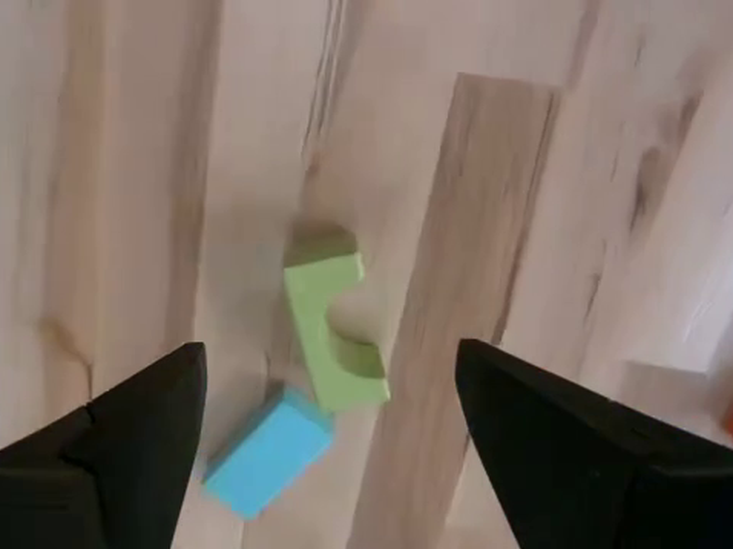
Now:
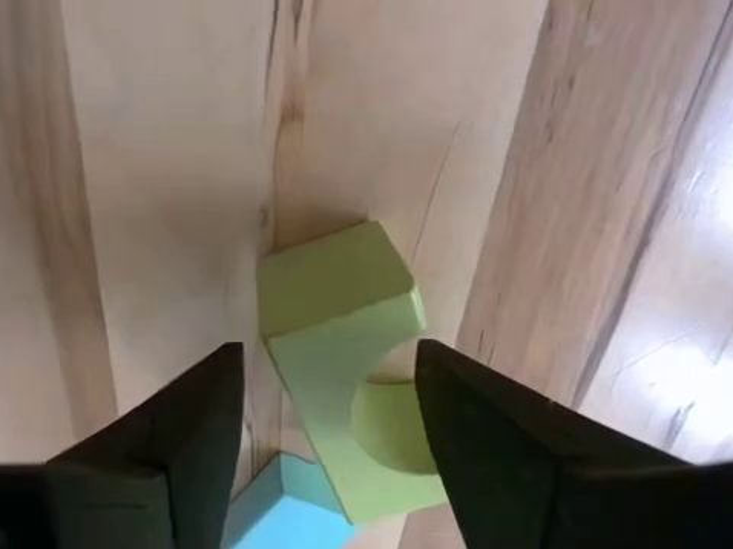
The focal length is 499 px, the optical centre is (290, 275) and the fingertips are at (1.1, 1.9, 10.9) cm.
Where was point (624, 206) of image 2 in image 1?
[500, 241]
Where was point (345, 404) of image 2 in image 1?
[320, 317]
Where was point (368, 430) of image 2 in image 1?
[335, 347]
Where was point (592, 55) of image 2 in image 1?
[470, 157]
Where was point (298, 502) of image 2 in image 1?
[291, 407]
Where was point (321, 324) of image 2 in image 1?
[312, 263]
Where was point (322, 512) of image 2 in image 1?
[306, 422]
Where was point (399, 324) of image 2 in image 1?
[350, 271]
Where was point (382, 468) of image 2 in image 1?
[343, 371]
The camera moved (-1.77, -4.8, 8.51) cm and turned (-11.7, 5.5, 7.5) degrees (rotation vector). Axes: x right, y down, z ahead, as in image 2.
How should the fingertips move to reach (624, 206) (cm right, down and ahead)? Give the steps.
In image 1: (500, 241)
Lens distortion: small
Corrected for the turn = (500, 241) rotated by (11.7, -5.5, -7.5) degrees = (440, 114)
Parallax in x = 440 - 624 = -184 px
Pixels from centre = 440 - 290 = 150 px
Depth = (focal length · move right - pixels from centre · move ahead) / parallax = (499 · (-1.77) - 150 · 8.51) / (-184) = (-883.23 - 1276.5) / (-184) = -2159.73 / (-184) = 11.7 cm
Right of the camera = (x - centre x) · depth / focal length = (624 - 290) · 11.7 / 499 = 7.8 cm
Down from the camera = (y - centre y) · depth / focal length = (206 - 275) · 11.7 / 499 = -1.6 cm
From the fingertips = (right, down, depth) - fingertips = (7.8, -1.6, 11.7) - (1.1, 1.9, 10.9) = (6.7, -3.5, 0.8) cm
Between the fingers? no
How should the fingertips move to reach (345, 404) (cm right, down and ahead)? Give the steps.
In image 1: (320, 317)
Lens distortion: small
Corrected for the turn = (320, 317) rotated by (11.7, -5.5, -7.5) degrees = (271, 214)
Parallax in y = 214 - 404 = -190 px
Pixels from centre = 214 - 275 = -61 px
Depth = (focal length · move down - pixels from centre · move ahead) / parallax = (499 · (-4.8) - (-61) · 8.51) / (-190) = (-2395.2 - (-519.11)) / (-190) = -1876.09 / (-190) = 9.9 cm
Right of the camera = (x - centre x) · depth / focal length = (345 - 290) · 9.9 / 499 = 1.1 cm
Down from the camera = (y - centre y) · depth / focal length = (404 - 275) · 9.9 / 499 = 2.6 cm
From the fingertips = (right, down, depth) - fingertips = (1.1, 2.6, 9.9) - (1.1, 1.9, 10.9) = (0.0, 0.7, -1.0) cm
Between the fingers? yes
